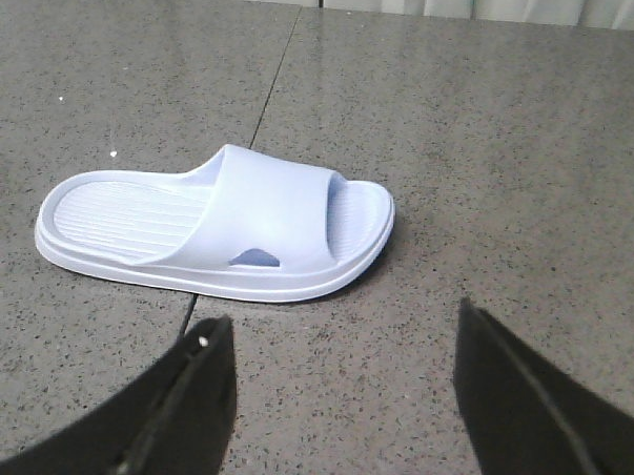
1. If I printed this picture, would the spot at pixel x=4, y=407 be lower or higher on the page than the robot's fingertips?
lower
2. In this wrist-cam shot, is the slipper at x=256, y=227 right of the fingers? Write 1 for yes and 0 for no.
0
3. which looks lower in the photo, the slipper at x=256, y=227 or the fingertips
the fingertips
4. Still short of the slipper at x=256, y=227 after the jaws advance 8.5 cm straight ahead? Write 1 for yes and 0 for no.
1
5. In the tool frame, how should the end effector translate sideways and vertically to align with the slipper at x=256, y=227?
5.2 cm to the left, 5.1 cm down
